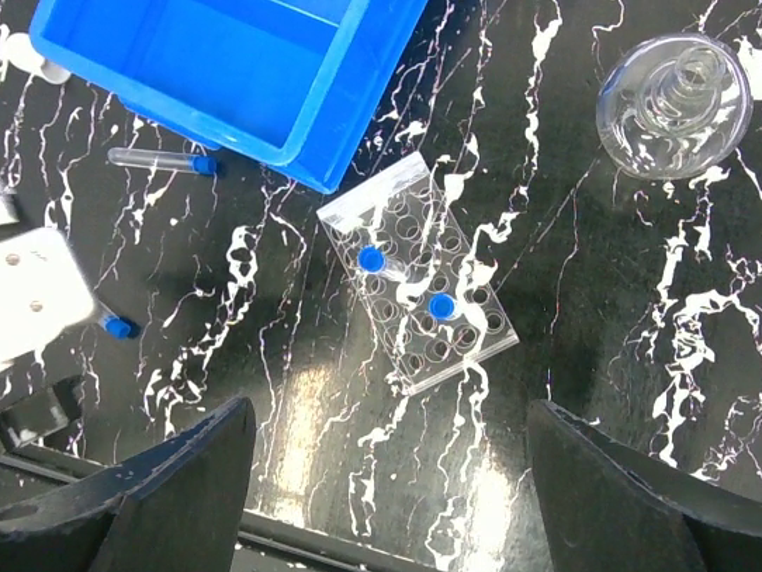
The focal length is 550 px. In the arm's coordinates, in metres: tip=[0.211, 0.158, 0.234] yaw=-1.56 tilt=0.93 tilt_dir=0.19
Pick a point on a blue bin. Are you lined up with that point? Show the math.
Blue bin: at (276, 80)
Where the gripper would land, going straight down: (473, 381)
Gap right in the picture ≈ -0.134 m
Gap up in the picture ≈ 0.214 m
Picture right, in the arm's axes = (cos(yaw), sin(yaw)) = (cos(-1.56), sin(-1.56)) = (0.011, -1.000)
Picture up, in the arm's axes = (-sin(yaw), cos(yaw)) = (1.000, 0.011)
Move = gap right * picture right + gap up * picture up = -0.134 * (0.011, -1.000) + 0.214 * (1.000, 0.011) = (0.213, 0.136) m
Goal = tip + move = (0.211, 0.158) + (0.213, 0.136) = (0.424, 0.294) m
Length of the move = sqrt(0.213^2 + 0.136^2) = 0.253 m
Lined up (within 0.02 m)? 0.253 >= 0.02, so no
